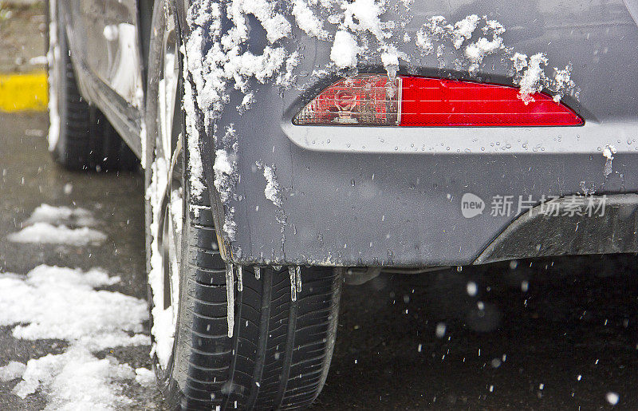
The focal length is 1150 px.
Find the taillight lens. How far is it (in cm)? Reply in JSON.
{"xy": [430, 105], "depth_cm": 144.4}
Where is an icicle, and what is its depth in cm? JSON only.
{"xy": [230, 298], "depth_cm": 156.9}
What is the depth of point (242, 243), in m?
1.458
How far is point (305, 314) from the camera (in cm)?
166.7
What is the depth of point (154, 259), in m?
1.927
